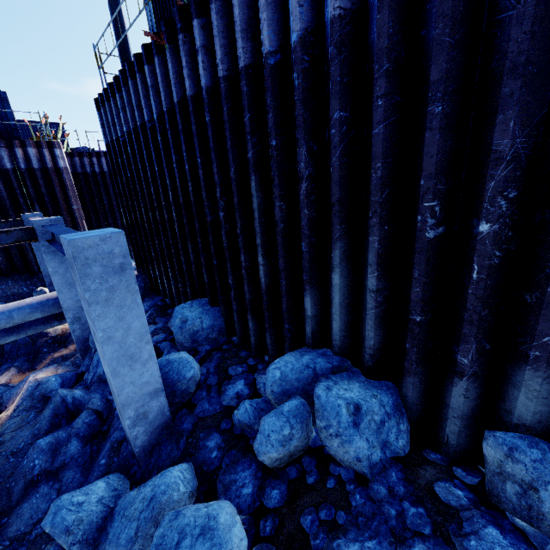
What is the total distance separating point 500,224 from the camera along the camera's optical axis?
2.26 metres

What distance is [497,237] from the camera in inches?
90.4

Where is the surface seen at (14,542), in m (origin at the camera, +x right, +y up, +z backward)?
(-3.77, -3.87, -3.97)

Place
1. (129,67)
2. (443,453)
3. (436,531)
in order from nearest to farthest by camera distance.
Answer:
(436,531)
(443,453)
(129,67)

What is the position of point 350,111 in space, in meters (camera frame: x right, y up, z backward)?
(0.80, 1.75, -2.94)

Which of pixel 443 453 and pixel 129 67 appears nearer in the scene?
pixel 443 453

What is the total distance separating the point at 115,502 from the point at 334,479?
304cm

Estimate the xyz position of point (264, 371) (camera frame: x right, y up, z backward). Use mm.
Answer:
(-200, -1802, -5125)

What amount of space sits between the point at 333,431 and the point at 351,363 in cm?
110

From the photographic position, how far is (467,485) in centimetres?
278

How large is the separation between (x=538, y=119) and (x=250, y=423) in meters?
4.47

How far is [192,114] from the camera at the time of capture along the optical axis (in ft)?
15.9

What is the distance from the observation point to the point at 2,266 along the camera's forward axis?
13.4 meters

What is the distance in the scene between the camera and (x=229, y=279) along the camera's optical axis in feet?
18.2

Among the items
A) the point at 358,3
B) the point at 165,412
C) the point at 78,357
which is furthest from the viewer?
the point at 78,357

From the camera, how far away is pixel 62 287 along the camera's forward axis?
286 inches

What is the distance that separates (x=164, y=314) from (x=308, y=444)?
588cm

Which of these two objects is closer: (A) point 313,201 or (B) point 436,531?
(B) point 436,531

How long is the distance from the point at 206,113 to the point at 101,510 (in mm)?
5942

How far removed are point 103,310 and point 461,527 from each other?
4345 mm

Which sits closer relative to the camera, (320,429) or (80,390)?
(320,429)

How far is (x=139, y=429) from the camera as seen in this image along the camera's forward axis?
416cm

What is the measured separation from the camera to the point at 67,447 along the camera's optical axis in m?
5.02
